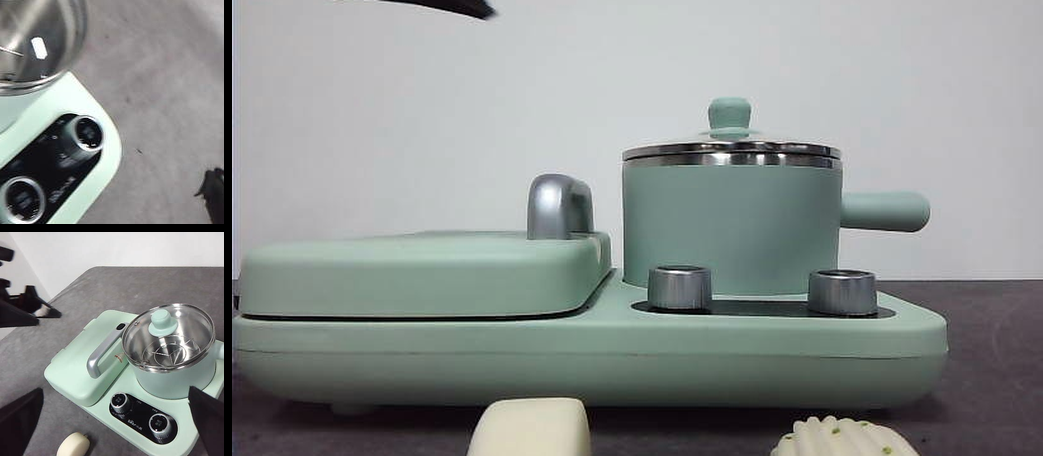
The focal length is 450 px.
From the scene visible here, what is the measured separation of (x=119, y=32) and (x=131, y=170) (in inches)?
7.42

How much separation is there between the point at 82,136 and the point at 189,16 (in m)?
0.386

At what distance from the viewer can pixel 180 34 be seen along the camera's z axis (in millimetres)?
650

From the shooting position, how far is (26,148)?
343 mm

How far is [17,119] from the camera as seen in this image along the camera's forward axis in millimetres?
352

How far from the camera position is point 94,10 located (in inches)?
22.21

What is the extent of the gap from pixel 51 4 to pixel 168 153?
0.875 ft

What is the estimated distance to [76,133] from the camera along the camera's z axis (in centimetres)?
36.1

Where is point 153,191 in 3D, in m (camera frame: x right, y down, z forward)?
(0.042, 0.082, 0.484)

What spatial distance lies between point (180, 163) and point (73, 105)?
0.183 metres

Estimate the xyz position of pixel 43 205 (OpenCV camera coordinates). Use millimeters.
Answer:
(-48, 65, 314)

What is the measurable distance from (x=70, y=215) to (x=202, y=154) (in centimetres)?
25.5

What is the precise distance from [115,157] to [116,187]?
0.070m

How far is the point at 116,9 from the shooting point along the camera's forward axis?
59.1cm

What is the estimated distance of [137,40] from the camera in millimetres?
586

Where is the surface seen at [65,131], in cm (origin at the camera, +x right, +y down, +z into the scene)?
(-3.8, 1.6, 36.3)

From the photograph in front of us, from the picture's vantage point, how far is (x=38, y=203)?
0.312 meters

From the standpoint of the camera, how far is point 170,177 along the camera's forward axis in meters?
0.509
